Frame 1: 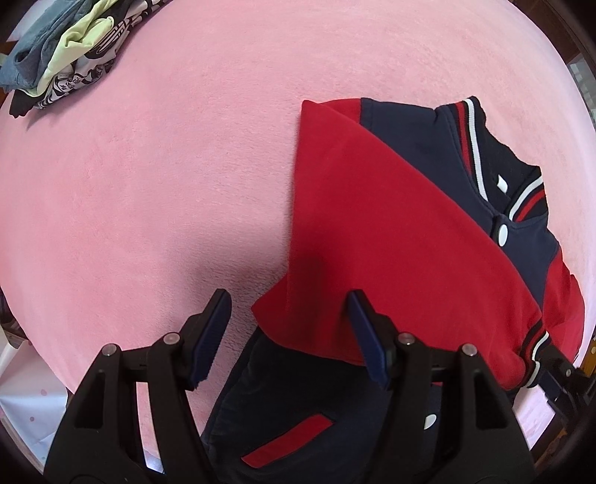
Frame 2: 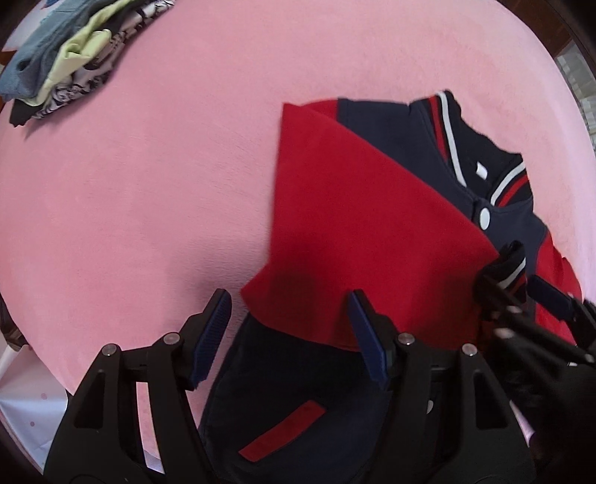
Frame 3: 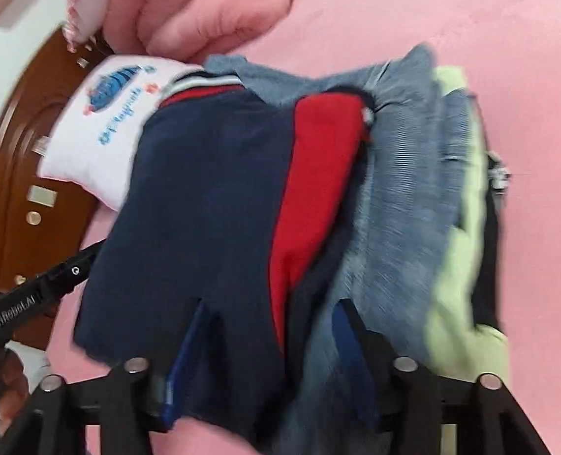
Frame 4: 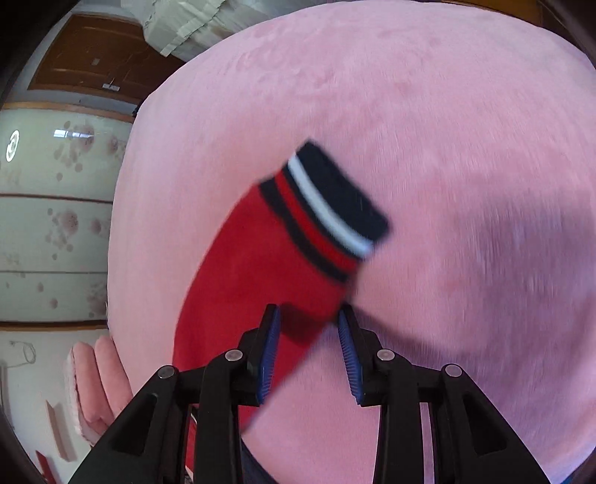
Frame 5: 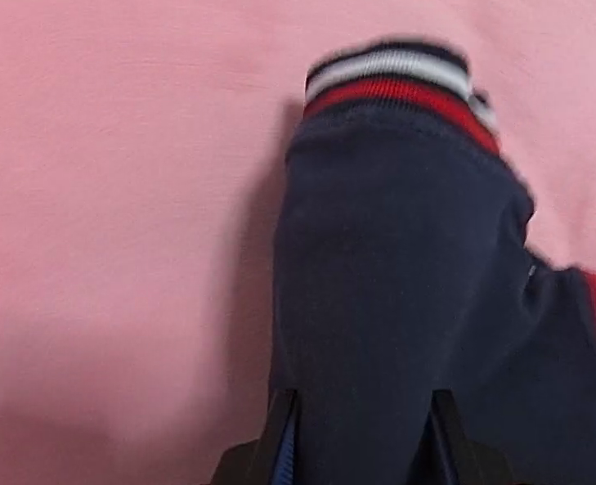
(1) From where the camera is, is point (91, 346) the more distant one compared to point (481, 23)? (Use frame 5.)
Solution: No.
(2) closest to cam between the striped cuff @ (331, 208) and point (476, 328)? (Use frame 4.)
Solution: point (476, 328)
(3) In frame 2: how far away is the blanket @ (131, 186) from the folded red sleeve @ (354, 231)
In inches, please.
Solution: 7.8
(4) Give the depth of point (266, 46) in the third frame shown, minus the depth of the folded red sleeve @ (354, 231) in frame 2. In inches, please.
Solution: 17.8
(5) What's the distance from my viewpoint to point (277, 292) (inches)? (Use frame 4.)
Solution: 4.7
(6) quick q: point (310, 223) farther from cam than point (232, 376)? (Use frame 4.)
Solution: Yes.
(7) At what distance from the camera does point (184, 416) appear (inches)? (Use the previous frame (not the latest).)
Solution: 1.9
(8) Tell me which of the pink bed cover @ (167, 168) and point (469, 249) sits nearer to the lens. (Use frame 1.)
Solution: point (469, 249)
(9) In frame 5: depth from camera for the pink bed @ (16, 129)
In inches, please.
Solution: 6.1
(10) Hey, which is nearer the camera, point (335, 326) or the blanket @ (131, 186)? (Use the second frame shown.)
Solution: point (335, 326)
